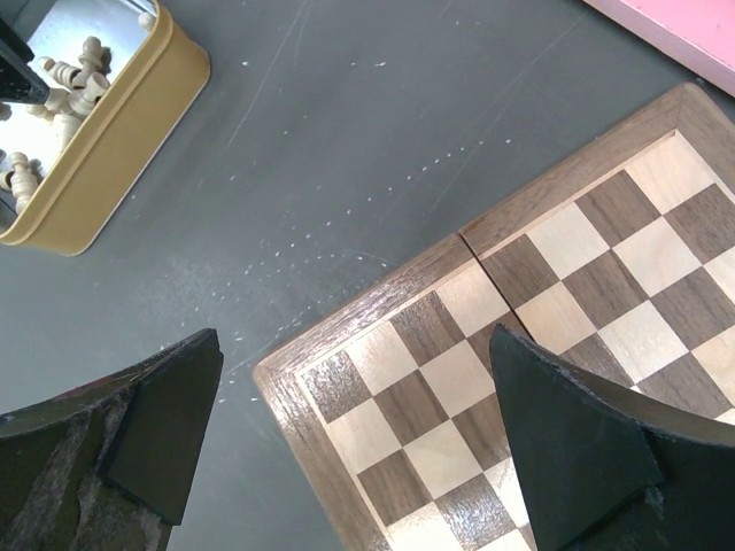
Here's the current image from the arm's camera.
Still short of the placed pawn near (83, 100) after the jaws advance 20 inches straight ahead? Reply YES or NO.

NO

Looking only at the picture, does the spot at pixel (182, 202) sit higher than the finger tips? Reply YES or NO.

YES

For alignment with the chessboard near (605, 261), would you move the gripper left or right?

right

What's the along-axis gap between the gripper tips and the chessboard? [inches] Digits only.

2.9

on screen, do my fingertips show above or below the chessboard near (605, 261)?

below

